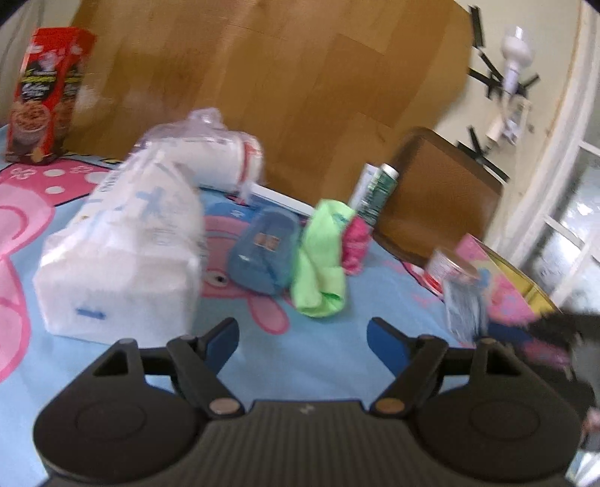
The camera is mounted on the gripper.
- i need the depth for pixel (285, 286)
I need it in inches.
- 8.4 inches.
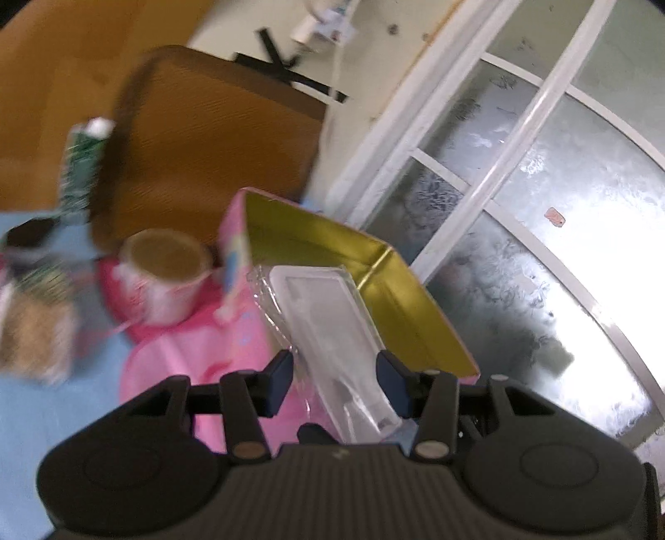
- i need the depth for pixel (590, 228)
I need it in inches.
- 13.9 inches.
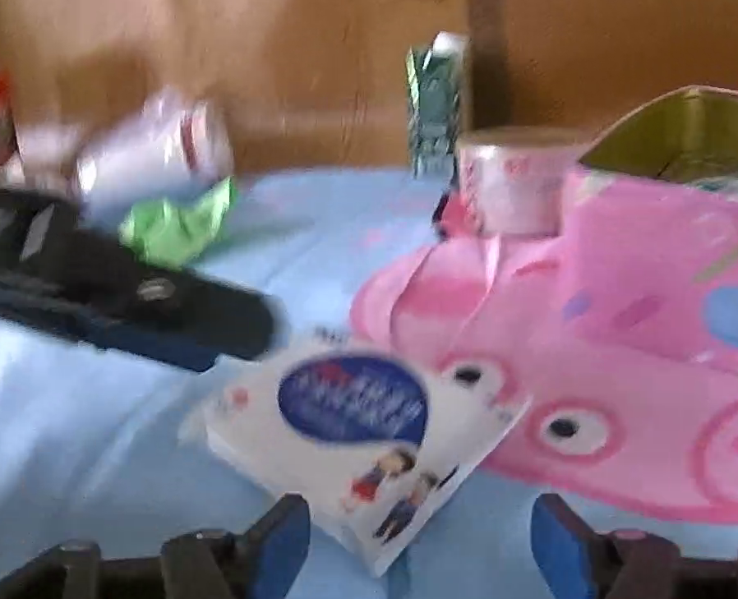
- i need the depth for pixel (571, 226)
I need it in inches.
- 8.5 inches.
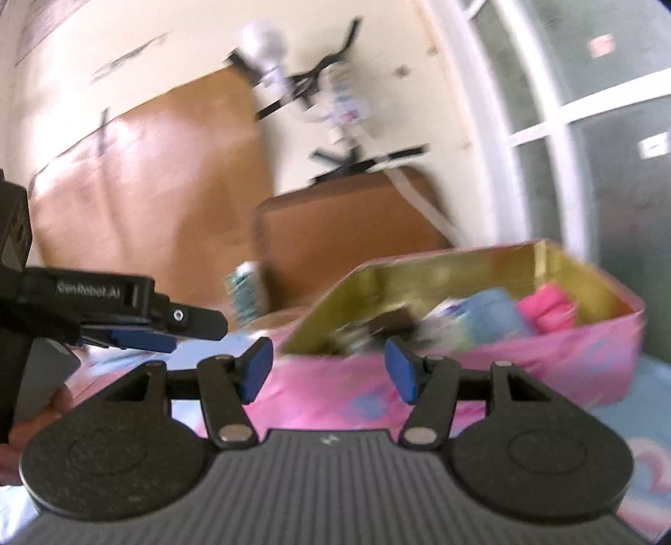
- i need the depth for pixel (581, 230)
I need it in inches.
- 12.0 inches.
